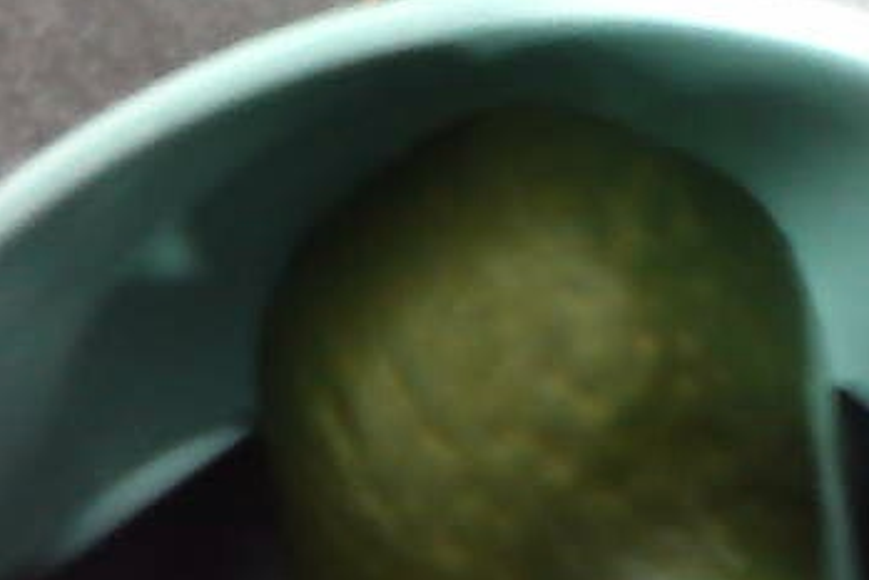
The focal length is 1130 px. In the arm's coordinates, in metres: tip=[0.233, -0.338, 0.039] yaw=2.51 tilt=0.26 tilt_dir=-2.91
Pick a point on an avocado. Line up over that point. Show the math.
Avocado: at (549, 421)
Where the gripper would land: (580, 419)
Error right in the picture ≈ -0.009 m
Error up in the picture ≈ 0.014 m
Picture right, in the arm's axes = (cos(yaw), sin(yaw)) = (cos(2.51), sin(2.51)) = (-0.807, 0.590)
Picture up, in the arm's axes = (-sin(yaw), cos(yaw)) = (-0.590, -0.807)
Move = error right × picture right + error up × picture up = -0.009 × (-0.807, 0.590) + 0.014 × (-0.590, -0.807) = (-0.001, -0.017) m
Target = tip + move = (0.233, -0.338) + (-0.001, -0.017) = (0.232, -0.355) m
Distance to move = √((-0.001)² + (-0.017)²) = 0.017 m
Already lined up (within 0.02 m)? 0.017 < 0.02, so yes
